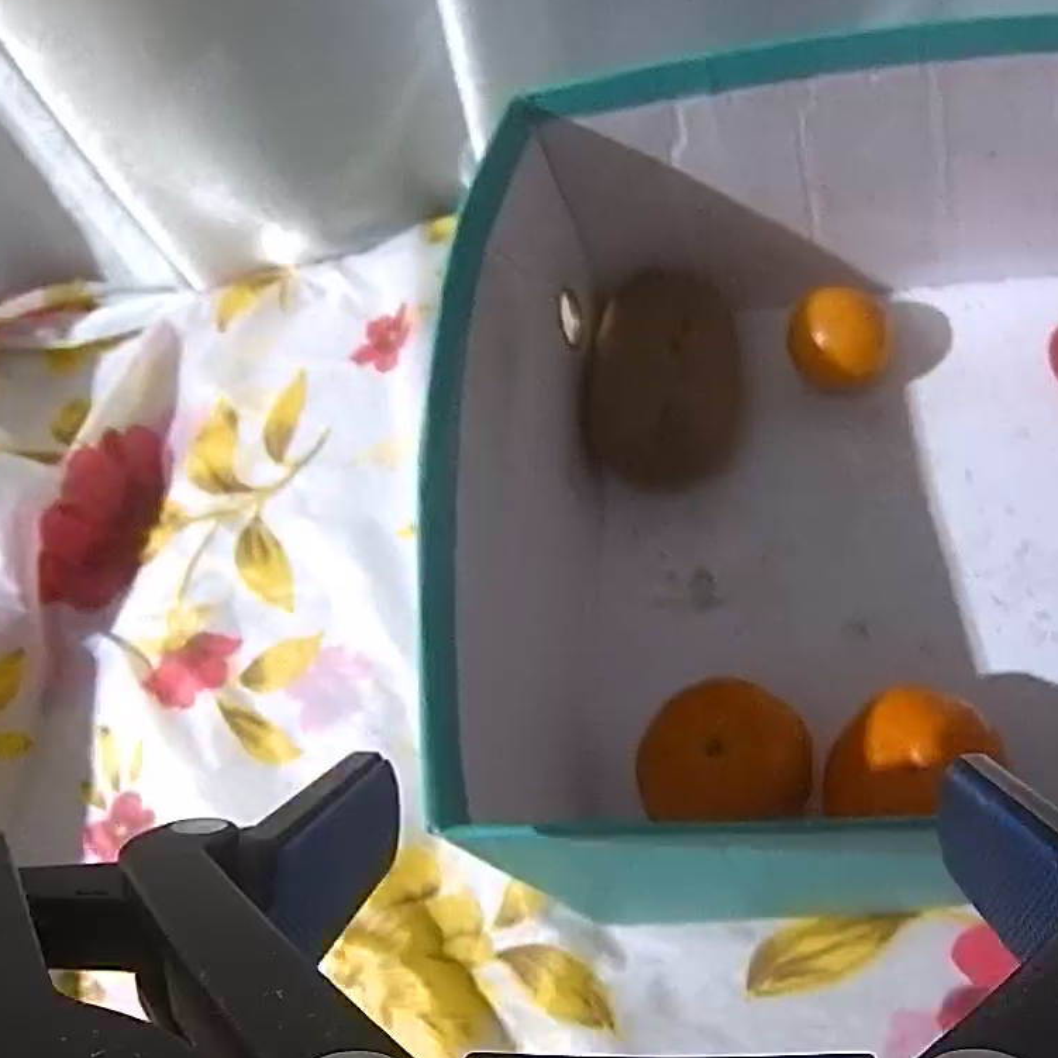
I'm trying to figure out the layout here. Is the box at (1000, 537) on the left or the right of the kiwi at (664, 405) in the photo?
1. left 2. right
2
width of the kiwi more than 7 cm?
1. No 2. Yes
1
